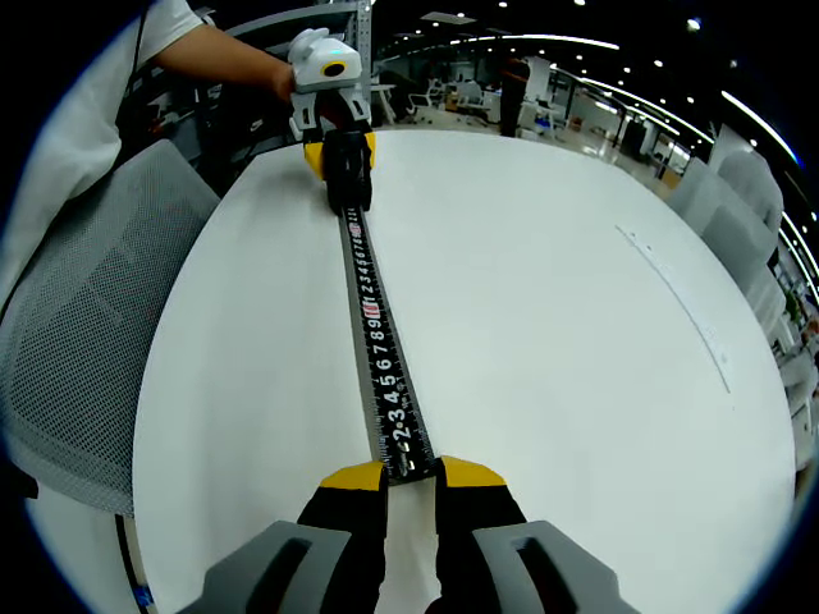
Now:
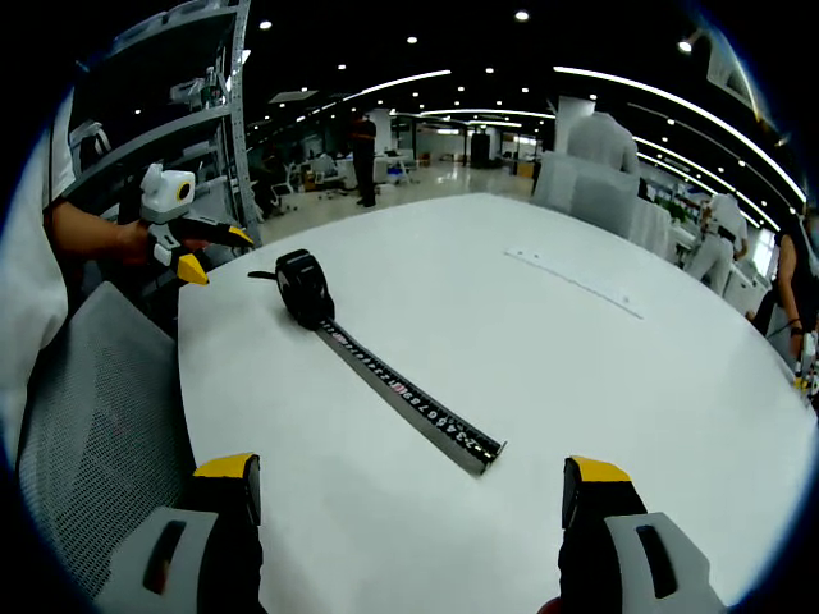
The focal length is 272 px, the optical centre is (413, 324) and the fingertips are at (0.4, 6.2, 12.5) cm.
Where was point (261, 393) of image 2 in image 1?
[250, 266]
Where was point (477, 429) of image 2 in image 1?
[423, 419]
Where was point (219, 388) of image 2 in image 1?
[223, 252]
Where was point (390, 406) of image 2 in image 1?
[351, 328]
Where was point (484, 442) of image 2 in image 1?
[418, 444]
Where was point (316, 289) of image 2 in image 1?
[356, 173]
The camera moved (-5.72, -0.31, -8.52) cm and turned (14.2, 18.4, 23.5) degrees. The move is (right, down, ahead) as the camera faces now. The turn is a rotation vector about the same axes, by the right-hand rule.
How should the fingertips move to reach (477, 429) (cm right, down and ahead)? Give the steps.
Same point in image 1: (423, 419)
Lens distortion: small
Corrected for the turn = (423, 419) rotated by (-14.2, -18.4, -23.5) degrees = (390, 510)
Disparity in x = 390 - 477 = -87 px
Pixels from centre = 390 - 413 = -23 px
Depth = (focal length * move right - pixels from centre * move ahead) / disparity = (272 * (-5.72) - (-23) * (-8.52)) / (-87) = (-1555.84 - 195.96) / (-87) = -1751.8 / (-87) = 20.1 cm
Right of the camera ~ 5.2 cm
Down from the camera ~ 8.4 cm
From the fingertips = (right, down, depth) - fingertips = (5.2, 8.4, 20.1) - (0.4, 6.2, 12.5) = (4.8, 2.2, 7.6) cm
If I closed now, would that point be between the fingertips? no
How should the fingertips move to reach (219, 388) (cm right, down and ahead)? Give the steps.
Same point in image 1: (223, 252)
Lens distortion: too large to triangulate
Depth ~ 24.2 cm
Right of the camera ~ -21.7 cm
Down from the camera ~ 7.2 cm
From the fingertips = (right, down, depth) - fingertips = (-21.7, 7.2, 24.2) - (0.4, 6.2, 12.5) = (-22.1, 1.0, 11.7) cm
If I closed now, would that point be between the fingertips? no
